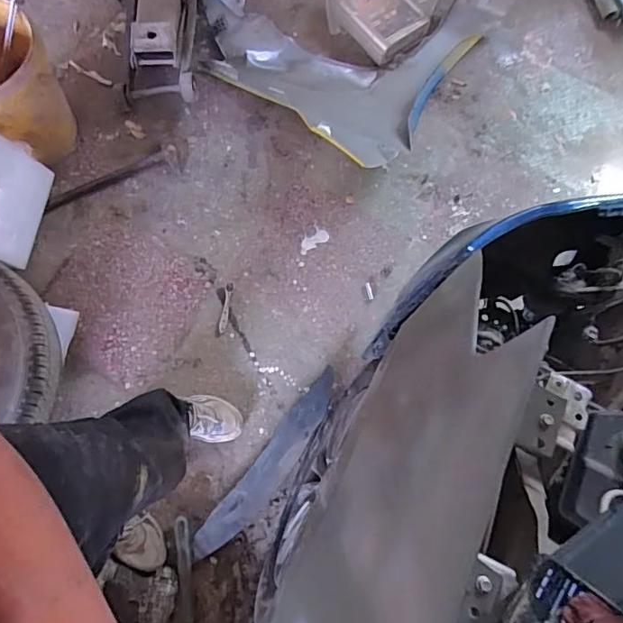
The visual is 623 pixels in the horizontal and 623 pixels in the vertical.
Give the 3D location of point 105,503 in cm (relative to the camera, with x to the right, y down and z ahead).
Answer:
(-25.3, 23.2, 61.6)

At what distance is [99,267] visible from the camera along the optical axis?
1390mm

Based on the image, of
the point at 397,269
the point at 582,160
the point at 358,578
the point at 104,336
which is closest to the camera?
the point at 358,578

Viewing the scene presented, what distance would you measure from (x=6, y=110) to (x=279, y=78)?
835 mm

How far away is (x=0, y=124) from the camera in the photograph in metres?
1.217

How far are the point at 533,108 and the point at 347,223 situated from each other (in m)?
0.745

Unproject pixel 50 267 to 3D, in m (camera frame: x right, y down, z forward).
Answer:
(-0.730, -0.127, 1.360)

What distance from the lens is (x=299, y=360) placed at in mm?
1392

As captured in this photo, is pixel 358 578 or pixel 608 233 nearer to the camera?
pixel 358 578

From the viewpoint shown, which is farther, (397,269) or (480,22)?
(480,22)

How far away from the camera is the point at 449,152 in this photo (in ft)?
5.249

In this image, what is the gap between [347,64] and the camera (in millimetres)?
1621

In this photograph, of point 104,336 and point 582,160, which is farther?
point 582,160

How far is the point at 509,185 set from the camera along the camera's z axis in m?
1.614

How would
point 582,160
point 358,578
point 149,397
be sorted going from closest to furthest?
point 358,578, point 149,397, point 582,160

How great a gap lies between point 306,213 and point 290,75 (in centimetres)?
49.3

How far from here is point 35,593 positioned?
0.322 metres

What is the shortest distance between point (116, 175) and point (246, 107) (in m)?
0.461

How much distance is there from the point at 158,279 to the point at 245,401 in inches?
16.65

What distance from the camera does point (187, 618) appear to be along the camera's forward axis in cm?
120.7

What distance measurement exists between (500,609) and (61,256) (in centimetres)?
131.5

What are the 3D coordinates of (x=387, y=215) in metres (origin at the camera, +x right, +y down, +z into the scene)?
(0.221, -0.295, 1.535)

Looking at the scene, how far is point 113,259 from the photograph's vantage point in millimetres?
1403
